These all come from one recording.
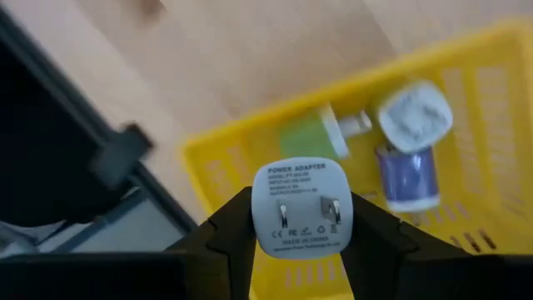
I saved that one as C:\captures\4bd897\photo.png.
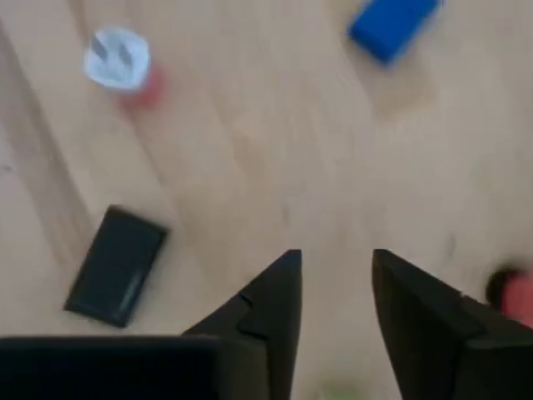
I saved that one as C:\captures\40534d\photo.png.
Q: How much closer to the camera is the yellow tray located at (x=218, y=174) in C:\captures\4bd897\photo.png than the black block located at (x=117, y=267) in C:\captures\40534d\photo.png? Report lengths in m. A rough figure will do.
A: 0.03 m
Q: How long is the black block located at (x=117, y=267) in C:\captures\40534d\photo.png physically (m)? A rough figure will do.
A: about 0.06 m
